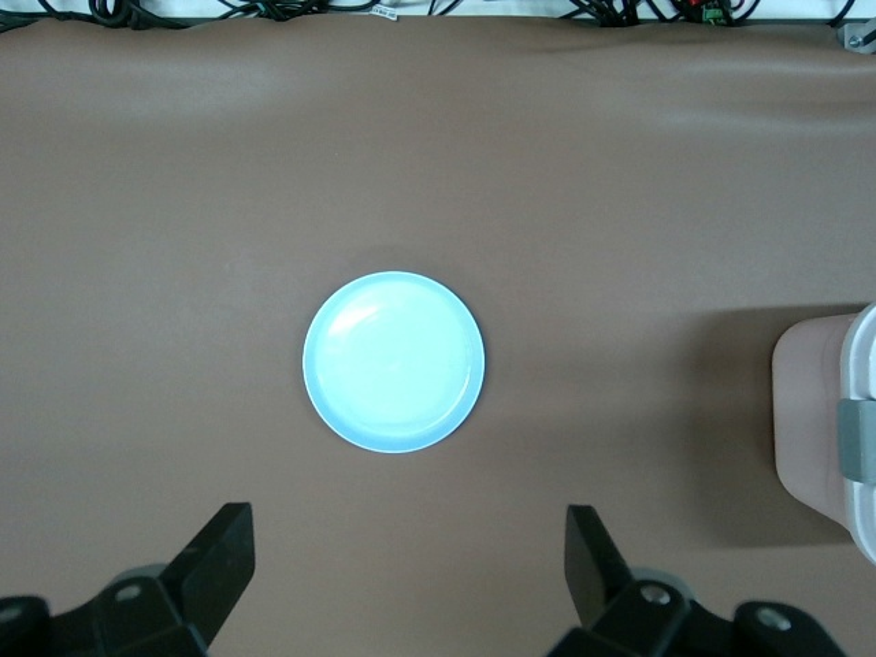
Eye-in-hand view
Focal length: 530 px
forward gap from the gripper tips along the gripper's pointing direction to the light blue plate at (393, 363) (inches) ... 15
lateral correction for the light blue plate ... left
